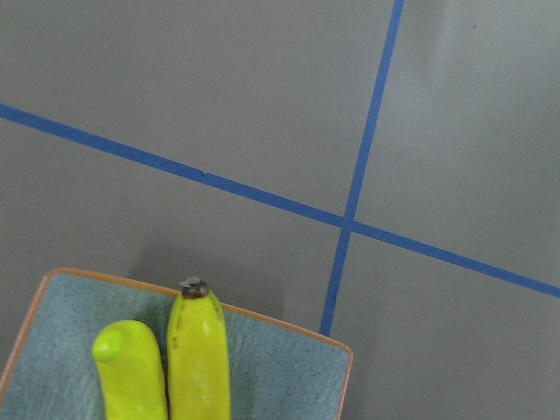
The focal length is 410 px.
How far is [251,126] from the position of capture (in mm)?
360

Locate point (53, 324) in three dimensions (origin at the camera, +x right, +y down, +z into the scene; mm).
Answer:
(-136, 69, 247)

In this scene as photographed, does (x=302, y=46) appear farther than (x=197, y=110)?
Yes

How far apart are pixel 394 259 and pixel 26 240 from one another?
11.96 inches

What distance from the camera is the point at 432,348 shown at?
38.4cm

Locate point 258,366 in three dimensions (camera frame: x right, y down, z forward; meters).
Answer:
(-0.015, 0.110, 0.289)

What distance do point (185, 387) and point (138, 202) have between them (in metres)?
0.15

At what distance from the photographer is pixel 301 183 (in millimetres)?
367

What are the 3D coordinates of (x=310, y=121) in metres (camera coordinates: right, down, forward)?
(0.028, -0.080, 0.376)

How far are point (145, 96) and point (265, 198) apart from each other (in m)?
0.13

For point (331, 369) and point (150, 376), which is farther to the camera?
point (331, 369)

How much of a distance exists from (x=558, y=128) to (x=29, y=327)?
0.53 m

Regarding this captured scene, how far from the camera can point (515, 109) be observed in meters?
0.45

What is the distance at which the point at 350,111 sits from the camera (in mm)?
389

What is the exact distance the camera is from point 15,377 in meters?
0.24

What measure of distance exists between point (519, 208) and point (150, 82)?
0.38 metres

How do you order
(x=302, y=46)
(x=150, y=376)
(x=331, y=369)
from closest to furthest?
(x=150, y=376) → (x=331, y=369) → (x=302, y=46)

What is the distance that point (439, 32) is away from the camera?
1.407 feet

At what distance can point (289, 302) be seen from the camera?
1.150ft

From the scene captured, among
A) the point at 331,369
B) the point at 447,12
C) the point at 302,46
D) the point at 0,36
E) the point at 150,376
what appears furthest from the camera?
the point at 447,12

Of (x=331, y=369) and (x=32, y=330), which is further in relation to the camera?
(x=331, y=369)

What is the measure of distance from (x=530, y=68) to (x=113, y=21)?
431mm

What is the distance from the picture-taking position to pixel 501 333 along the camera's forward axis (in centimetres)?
40.8
